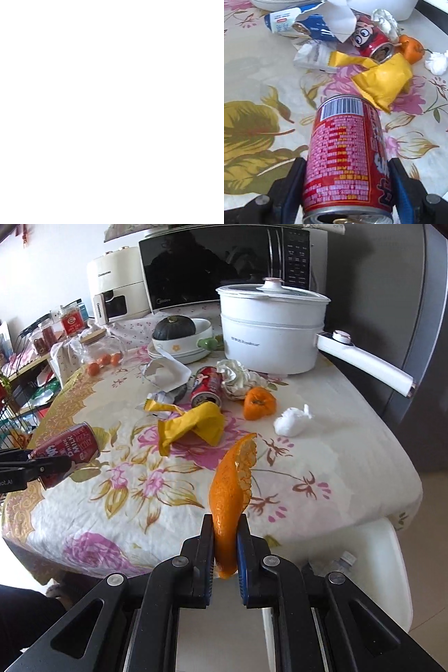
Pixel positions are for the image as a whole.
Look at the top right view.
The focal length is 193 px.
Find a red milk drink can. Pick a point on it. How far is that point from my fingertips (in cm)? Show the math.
Where the fingertips would meet: at (346, 164), depth ≈ 13.1 cm
Red milk drink can: at (347, 164), depth ≈ 9.4 cm
Ahead = object depth − fingertip depth = 9.4 − 13.1 = -3.7 cm
Right of the fingertips ≈ 0.1 cm
Down from the fingertips ≈ -1.0 cm
Straight-line distance = √(ahead² + right² + down²) = √((-3.7)² + 0.1² + (-1.0)²) = 3.8 cm
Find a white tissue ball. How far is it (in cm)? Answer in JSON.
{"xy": [438, 61], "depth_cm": 31.6}
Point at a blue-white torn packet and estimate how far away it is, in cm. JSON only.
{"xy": [305, 23], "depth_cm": 23.3}
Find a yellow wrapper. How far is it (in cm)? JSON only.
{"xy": [385, 80], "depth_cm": 25.0}
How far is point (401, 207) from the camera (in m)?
0.085
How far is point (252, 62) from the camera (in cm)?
25.5
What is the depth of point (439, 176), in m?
0.218
